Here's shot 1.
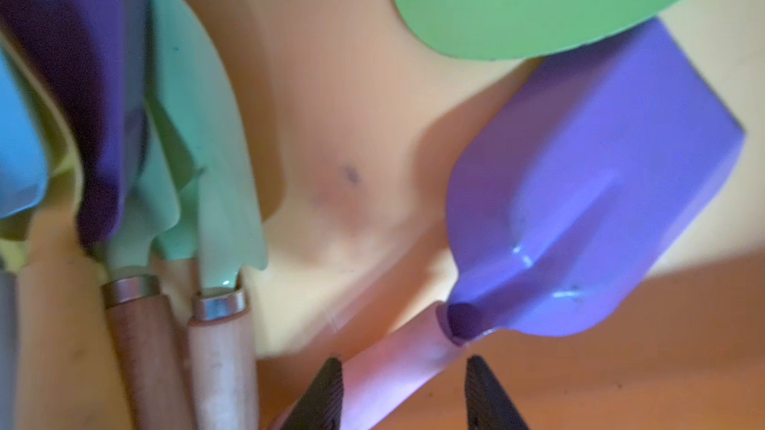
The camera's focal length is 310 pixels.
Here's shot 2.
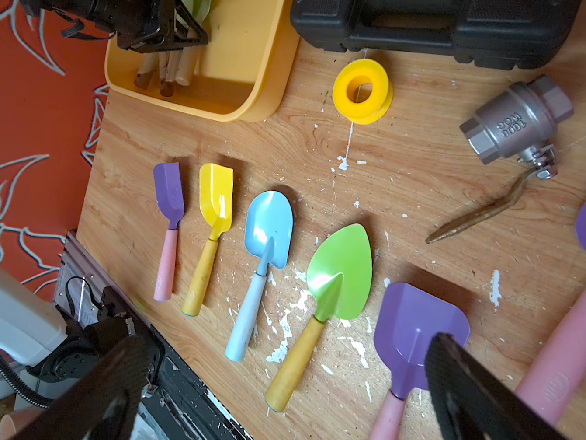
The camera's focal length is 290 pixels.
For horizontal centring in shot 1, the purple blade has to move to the left.
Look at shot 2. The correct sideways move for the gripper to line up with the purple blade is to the left.
